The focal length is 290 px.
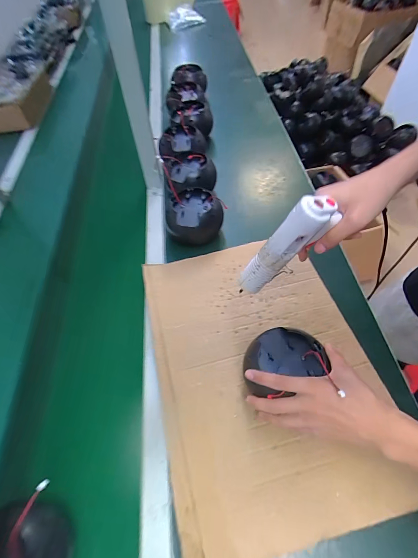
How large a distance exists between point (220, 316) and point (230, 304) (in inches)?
1.42

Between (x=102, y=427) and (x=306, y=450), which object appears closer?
(x=306, y=450)

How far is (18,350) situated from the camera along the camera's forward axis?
53.4cm

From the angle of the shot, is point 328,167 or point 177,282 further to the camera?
point 328,167

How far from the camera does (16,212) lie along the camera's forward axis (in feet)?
2.84

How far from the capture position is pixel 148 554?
381 mm

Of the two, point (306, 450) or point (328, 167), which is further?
point (328, 167)

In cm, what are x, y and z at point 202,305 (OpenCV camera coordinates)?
(-1.3, 5.2, 58.3)

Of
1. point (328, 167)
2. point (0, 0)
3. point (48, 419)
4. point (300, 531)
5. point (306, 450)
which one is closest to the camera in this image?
point (300, 531)

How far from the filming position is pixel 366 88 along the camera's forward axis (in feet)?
6.46

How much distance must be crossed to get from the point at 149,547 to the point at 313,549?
8.43 inches

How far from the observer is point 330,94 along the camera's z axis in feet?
5.29

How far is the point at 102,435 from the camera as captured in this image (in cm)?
53.1

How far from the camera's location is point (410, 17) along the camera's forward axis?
1.90 metres

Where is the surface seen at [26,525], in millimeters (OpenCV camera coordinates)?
(-219, 295, 344)

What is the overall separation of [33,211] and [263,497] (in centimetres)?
97.6

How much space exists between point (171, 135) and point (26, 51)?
2.959ft

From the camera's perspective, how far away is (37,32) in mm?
1273

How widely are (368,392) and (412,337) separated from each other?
0.26 m

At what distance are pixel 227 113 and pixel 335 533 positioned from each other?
115.4cm

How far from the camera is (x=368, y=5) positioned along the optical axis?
1894mm

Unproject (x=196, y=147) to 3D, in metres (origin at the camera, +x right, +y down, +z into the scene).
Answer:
(-0.035, -0.371, 0.839)

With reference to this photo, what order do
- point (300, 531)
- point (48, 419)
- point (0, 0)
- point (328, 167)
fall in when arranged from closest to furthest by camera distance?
point (300, 531) < point (48, 419) < point (0, 0) < point (328, 167)
